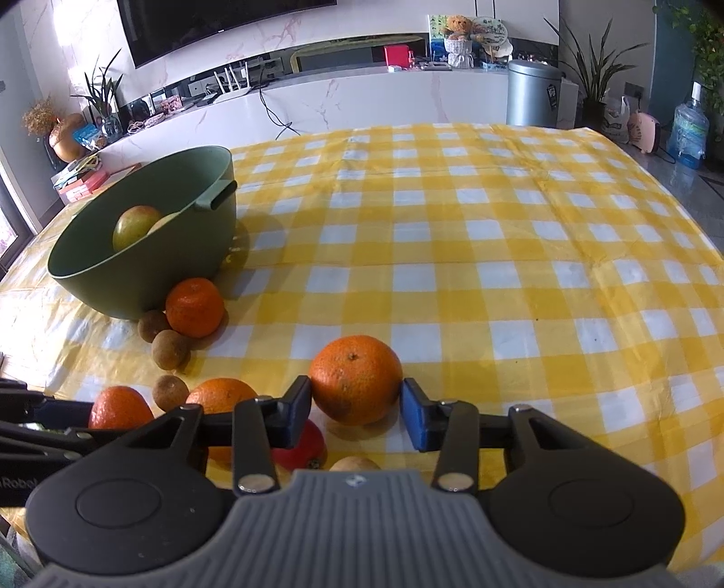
Quick sanity check: the spot at pixel <197, 349> more than 300 millimetres out from the camera? Answer: nope
I'm trying to figure out if the spot at pixel <313, 194> or the spot at pixel <185, 425> is closer to the camera. Which? Answer: the spot at pixel <185, 425>
Find the depth of the spot at pixel <501, 472>. Answer: 129 millimetres
The spot at pixel <240, 195> and the spot at pixel <441, 320>: which is further from the camera? Answer: the spot at pixel <240, 195>
the depth at the spot at pixel <595, 116>? Answer: 1278 millimetres
